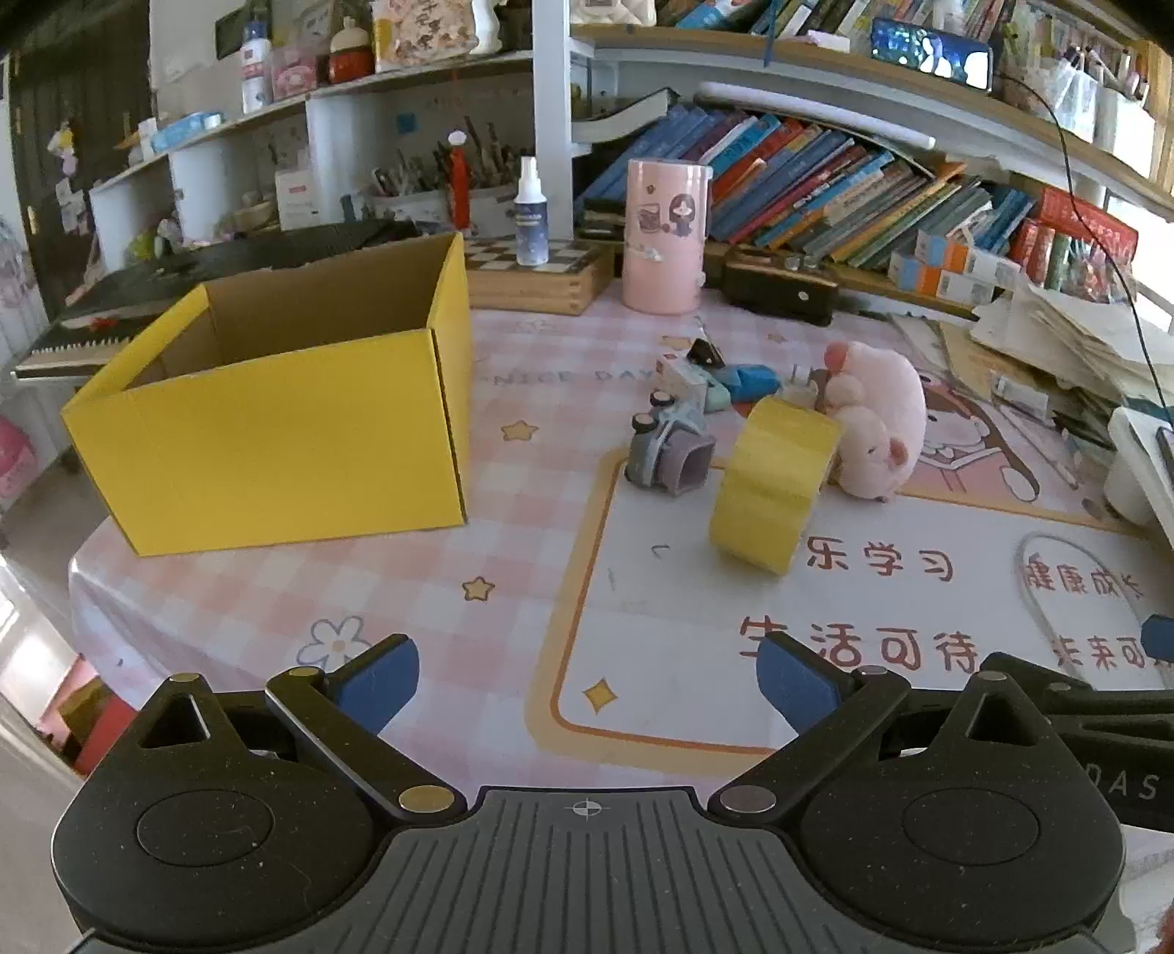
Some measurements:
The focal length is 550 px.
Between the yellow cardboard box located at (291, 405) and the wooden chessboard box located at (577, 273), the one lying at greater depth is the wooden chessboard box.
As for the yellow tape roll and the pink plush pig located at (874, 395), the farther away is the pink plush pig.
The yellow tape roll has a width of 4 centimeters.
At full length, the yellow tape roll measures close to 8 centimeters.
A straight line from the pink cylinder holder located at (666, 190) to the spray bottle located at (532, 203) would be 13 centimeters long.
